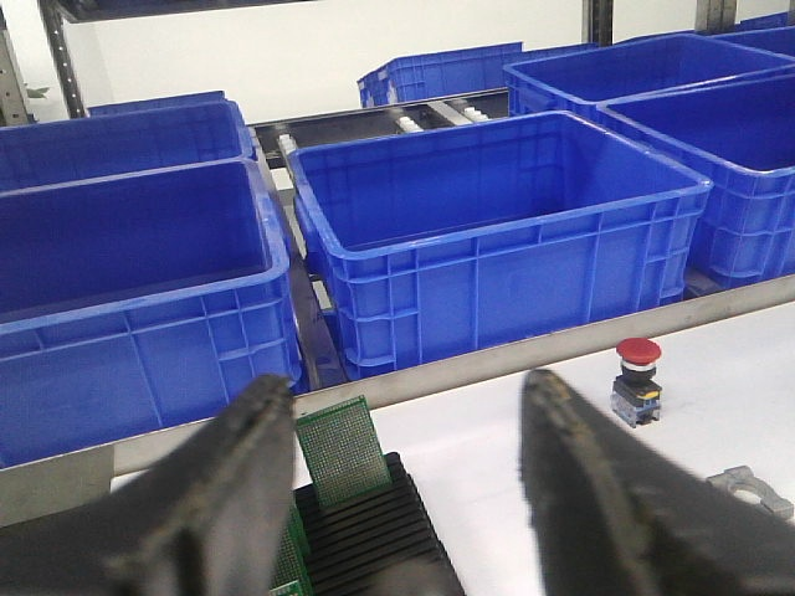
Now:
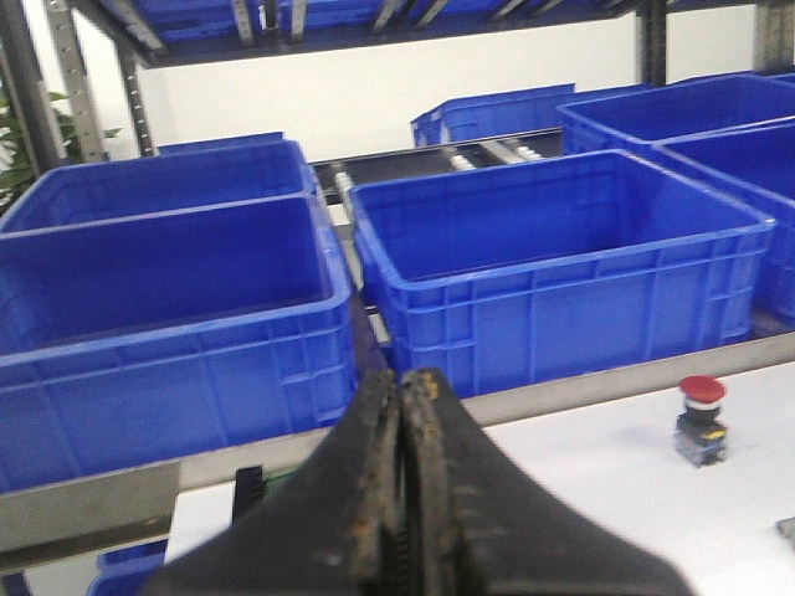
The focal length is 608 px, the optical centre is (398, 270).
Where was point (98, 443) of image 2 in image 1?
[25, 428]
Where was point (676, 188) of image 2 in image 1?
[617, 150]
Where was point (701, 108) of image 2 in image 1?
[644, 68]
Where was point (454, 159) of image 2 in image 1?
[401, 120]
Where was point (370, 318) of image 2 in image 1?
[315, 285]
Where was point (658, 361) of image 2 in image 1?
[598, 323]
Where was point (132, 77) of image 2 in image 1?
[58, 32]
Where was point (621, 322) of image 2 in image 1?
[563, 286]
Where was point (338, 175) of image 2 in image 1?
[281, 137]
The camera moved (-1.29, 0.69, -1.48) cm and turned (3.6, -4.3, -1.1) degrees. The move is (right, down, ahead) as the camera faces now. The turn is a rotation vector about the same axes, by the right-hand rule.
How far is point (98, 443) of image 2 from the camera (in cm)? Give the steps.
In image 1: (25, 428)
Lens distortion: small
With the camera's turn undone = (25, 428) rotated by (-3.6, 4.3, 1.1) degrees = (76, 455)
Parallax in x = 76 - 98 = -22 px
Pixels from centre = 76 - 398 = -322 px
Depth = (focal length · move right - pixels from centre · move ahead) / parallax = (608 · (-1.29) - (-322) · (-1.48)) / (-22) = (-784.32 - 476.56) / (-22) = -1260.88 / (-22) = 57.3 cm
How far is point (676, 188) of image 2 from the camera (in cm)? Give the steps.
In image 1: (617, 150)
Lens distortion: small
With the camera's turn undone = (617, 150) rotated by (-3.6, 4.3, 1.1) degrees = (669, 191)
Parallax in x = 669 - 676 = -7 px, too small to triangulate
Depth by eye ≈ 79.4 cm
